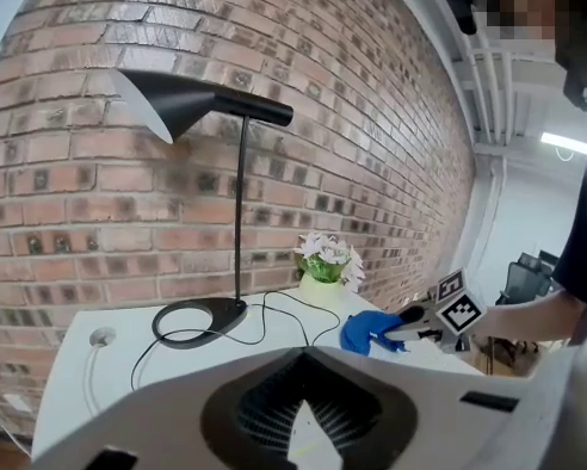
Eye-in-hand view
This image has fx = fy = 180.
depth check: the spot at (216,130) beyond the spot at (303,101)? Return JSON.
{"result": false}
Which of the spot at (251,103) and the spot at (158,274) is at the front, depth-wise? Return JSON.
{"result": "spot at (251,103)"}
Which is nearest the camera out of the spot at (202,206) and the spot at (241,282)? Return JSON.
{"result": "spot at (202,206)"}
The spot at (325,196) is how far from the camera, in inches? Return JSON.
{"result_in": 21.6}
Estimate the real-world distance between the spot at (251,103) and the spot at (216,130). Measure in inches. Return JSON.
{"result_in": 4.2}
Determine the distance from the spot at (303,101) to the spot at (158,274). Measure in inches. Return JSON.
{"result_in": 21.8}
